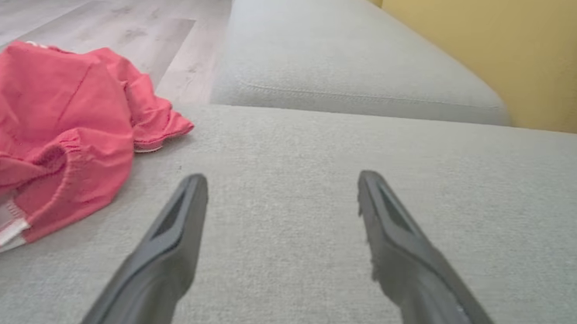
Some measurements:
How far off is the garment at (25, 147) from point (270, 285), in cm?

Approximately 19.9 cm.

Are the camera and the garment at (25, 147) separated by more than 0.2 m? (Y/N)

Y

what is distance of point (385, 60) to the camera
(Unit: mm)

Depth: 746 mm.

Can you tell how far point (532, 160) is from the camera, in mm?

Maybe 416 mm.

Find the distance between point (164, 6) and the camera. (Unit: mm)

It's 2530 mm away.

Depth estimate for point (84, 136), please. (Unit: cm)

Close to 27.8 cm.

